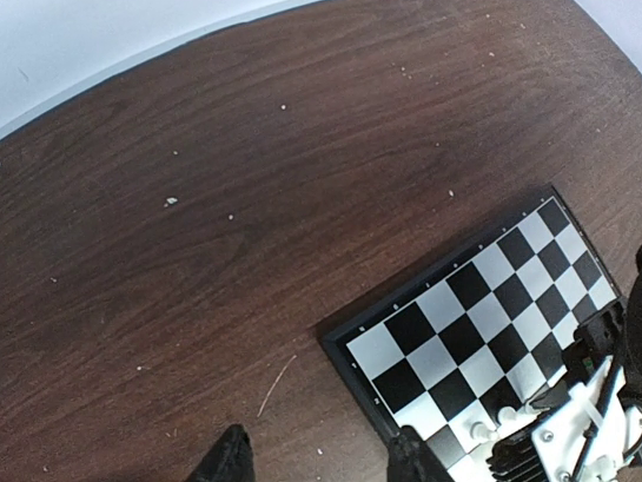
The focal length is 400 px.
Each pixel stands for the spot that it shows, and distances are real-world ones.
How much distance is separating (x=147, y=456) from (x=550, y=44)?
683 mm

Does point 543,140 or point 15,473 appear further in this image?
point 543,140

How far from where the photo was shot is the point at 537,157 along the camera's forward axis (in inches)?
15.18

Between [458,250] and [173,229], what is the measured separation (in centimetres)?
23.9

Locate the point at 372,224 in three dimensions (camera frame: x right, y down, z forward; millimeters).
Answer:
(44, -14, 337)

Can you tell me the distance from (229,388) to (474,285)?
21.1 centimetres

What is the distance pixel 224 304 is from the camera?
301 mm

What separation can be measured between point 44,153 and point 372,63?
0.358 meters

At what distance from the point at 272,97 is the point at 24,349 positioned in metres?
0.329

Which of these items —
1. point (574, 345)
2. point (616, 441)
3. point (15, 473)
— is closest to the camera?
point (616, 441)

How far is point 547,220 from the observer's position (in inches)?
13.43

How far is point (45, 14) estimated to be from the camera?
274 millimetres

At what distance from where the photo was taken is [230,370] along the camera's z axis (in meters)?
0.285

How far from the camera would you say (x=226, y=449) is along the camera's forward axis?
0.078 m

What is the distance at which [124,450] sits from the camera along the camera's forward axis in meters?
0.254

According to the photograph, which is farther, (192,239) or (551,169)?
(551,169)

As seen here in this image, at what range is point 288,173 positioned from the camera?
34.4cm

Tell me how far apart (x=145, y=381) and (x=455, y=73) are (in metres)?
0.438

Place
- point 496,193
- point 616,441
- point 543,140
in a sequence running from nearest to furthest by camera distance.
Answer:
point 616,441 → point 496,193 → point 543,140

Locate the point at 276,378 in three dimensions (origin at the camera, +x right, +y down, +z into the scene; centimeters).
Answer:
(-3.4, 10.4, 28.7)

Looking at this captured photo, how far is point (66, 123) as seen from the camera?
0.338 metres

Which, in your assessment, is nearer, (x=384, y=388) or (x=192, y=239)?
(x=384, y=388)

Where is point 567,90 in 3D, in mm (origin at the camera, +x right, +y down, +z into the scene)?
(328, -200, 433)
